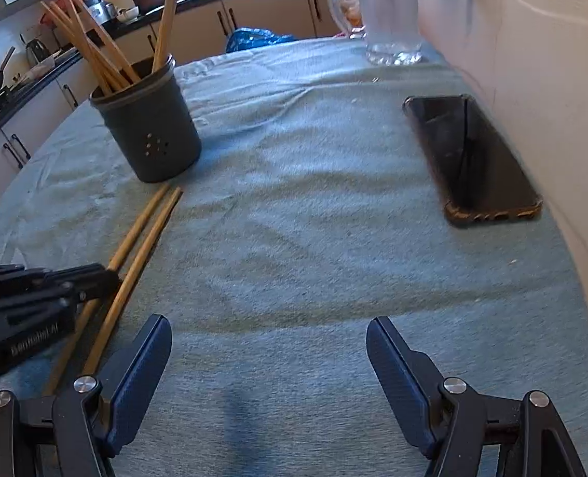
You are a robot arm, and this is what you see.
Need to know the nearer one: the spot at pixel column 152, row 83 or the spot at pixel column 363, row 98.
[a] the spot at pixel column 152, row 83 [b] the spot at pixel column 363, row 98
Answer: a
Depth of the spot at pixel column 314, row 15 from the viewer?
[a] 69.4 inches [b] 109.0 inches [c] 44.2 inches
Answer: c
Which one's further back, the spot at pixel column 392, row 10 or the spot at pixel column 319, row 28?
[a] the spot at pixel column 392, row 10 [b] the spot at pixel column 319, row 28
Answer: b
